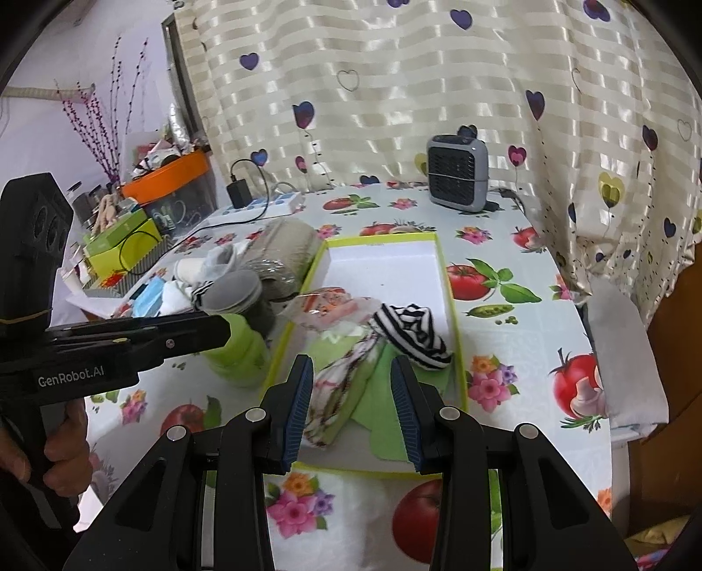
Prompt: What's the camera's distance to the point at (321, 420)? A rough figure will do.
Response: Close to 17 cm.

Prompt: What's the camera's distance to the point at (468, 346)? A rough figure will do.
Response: Close to 23 cm.

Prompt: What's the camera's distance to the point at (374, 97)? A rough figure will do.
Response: Close to 45 cm.

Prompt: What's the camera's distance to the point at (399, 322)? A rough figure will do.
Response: Close to 21 cm.

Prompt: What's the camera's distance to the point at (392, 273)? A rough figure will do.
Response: Close to 33 cm.

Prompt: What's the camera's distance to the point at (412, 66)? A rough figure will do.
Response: Close to 39 cm.

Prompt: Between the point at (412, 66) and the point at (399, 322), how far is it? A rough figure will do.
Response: Approximately 53 cm.

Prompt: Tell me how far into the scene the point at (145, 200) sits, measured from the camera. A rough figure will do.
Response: 58 cm, roughly.

